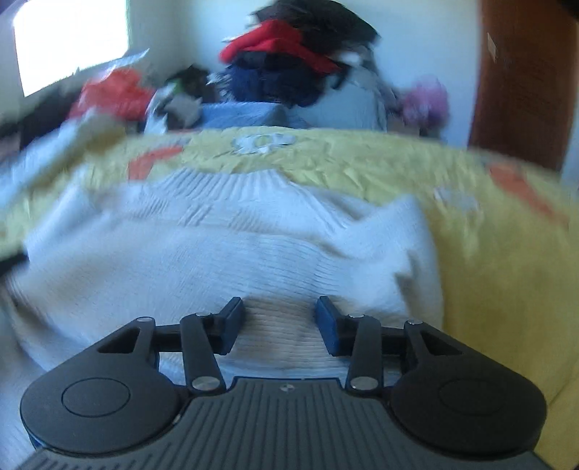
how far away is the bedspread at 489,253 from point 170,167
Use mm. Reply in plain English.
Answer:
roughly 401 millimetres
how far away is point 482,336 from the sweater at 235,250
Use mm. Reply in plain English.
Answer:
roughly 185 millimetres
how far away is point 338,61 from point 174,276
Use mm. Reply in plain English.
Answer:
roughly 1620 millimetres
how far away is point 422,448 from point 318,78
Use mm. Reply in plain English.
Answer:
roughly 1599 millimetres
